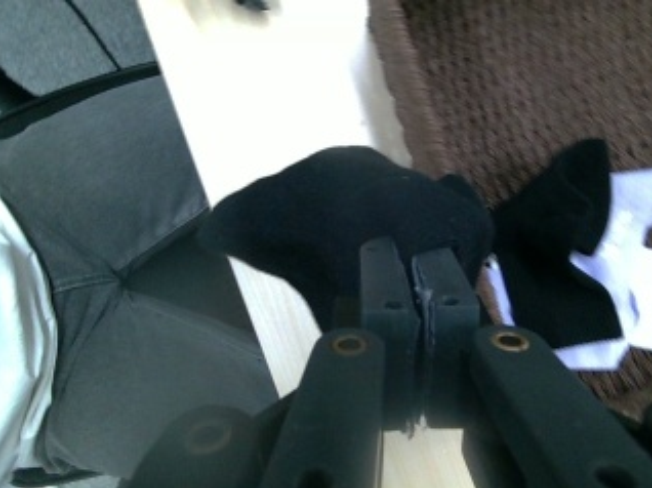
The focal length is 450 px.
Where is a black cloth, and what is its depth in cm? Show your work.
Position in the image: (552, 220)
Edge pixels: (549, 165), (561, 345)
Span in pixels = √((561 - 549)² + (345 - 165)²) = 180 px
Physical span ≈ 13.9 cm
Depth = focal length × physical span / span in pixels = 450 × 13.9 / 180 = 34.8 cm
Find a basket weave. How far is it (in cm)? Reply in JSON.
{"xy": [523, 76], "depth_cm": 37.5}
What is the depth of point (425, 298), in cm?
8.6
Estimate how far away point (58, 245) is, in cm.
48.5
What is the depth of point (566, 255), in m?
0.334
